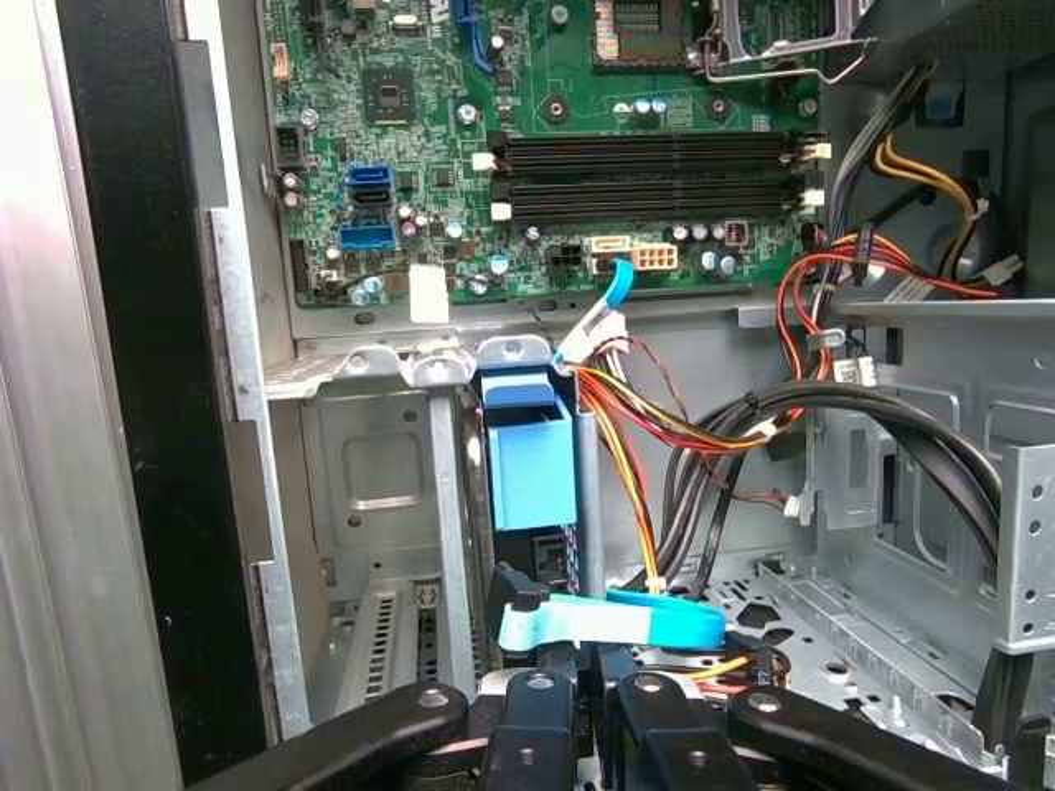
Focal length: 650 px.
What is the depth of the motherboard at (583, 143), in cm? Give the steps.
Actual size ≈ 24.2 cm
Opposite edges: (275, 154), (817, 135)
Apparent size = √((817 - 275)² + (154 - 135)²) = 542 px
Depth = focal length · actual size / apparent size = 650 · 24.2 / 542 = 29.0 cm
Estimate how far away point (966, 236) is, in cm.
28.4
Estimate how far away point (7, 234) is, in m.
0.282
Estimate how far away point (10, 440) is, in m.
0.295
